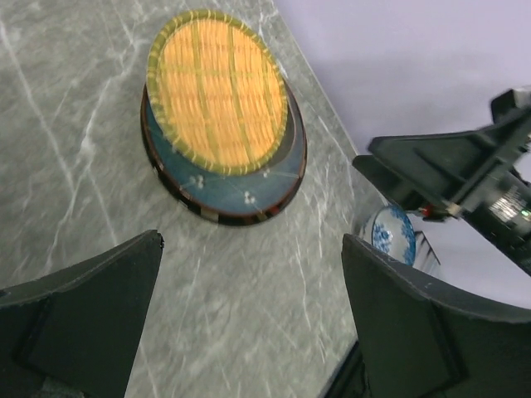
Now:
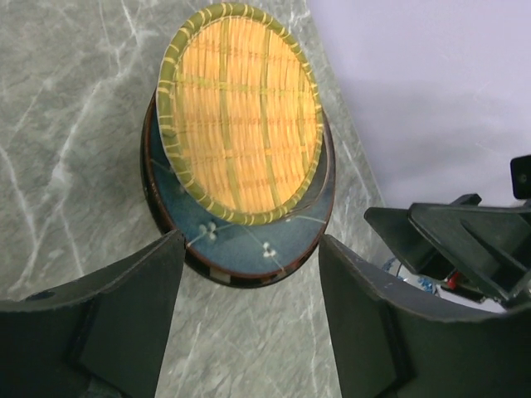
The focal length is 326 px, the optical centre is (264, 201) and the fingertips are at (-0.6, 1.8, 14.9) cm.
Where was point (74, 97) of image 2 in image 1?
[92, 91]
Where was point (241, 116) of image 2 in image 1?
[215, 94]
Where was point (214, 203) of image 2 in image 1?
[197, 156]
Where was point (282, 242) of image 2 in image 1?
[260, 192]
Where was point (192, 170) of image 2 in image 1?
[177, 132]
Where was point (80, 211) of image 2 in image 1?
[102, 170]
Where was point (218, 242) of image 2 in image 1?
[205, 189]
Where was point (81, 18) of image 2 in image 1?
[93, 36]
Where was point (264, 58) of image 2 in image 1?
[230, 48]
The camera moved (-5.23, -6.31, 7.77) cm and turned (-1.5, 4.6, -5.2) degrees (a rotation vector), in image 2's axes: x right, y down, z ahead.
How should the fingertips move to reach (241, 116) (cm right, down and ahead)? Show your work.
Match in image 1: (215, 94)
Lens distortion: small
Without the rotation = (215, 94) rotated by (1.5, -4.6, 5.2) degrees = (198, 78)
Disparity in x = 198 - 241 = -43 px
Pixels from centre = 198 - 264 = -66 px
Depth = (focal length × move right - pixels from centre × move ahead) / disparity = (326 × (-5.23) - (-66) × 7.77) / (-43) = (-1704.98 - (-512.82)) / (-43) = -1192.16 / (-43) = 27.7 cm
Right of the camera = (x - centre x) × depth / focal length = (241 - 264) × 27.7 / 326 = -2.0 cm
Down from the camera = (y - centre y) × depth / focal length = (116 - 201) × 27.7 / 326 = -7.2 cm
Offset = (right, down, depth) - fingertips = (-2.0, -7.2, 27.7) - (-0.6, 1.8, 14.9) = (-1.4, -9.0, 12.8) cm
Is that point where the fingertips would close? no
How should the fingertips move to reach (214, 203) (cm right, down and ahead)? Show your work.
Match in image 1: (197, 156)
Lens distortion: small
Without the rotation = (197, 156) rotated by (1.5, -4.6, 5.2) degrees = (174, 139)
Disparity in y = 139 - 203 = -64 px
Pixels from centre = 139 - 201 = -62 px
Depth = (focal length × move down - pixels from centre × move ahead) / disparity = (326 × (-6.31) - (-62) × 7.77) / (-64) = (-2057.06 - (-481.74)) / (-64) = -1575.32 / (-64) = 24.6 cm
Right of the camera = (x - centre x) × depth / focal length = (214 - 264) × 24.6 / 326 = -3.8 cm
Down from the camera = (y - centre y) × depth / focal length = (203 - 201) × 24.6 / 326 = 0.2 cm
Offset = (right, down, depth) - fingertips = (-3.8, 0.2, 24.6) - (-0.6, 1.8, 14.9) = (-3.2, -1.6, 9.7) cm
Is that point where the fingertips would close? no
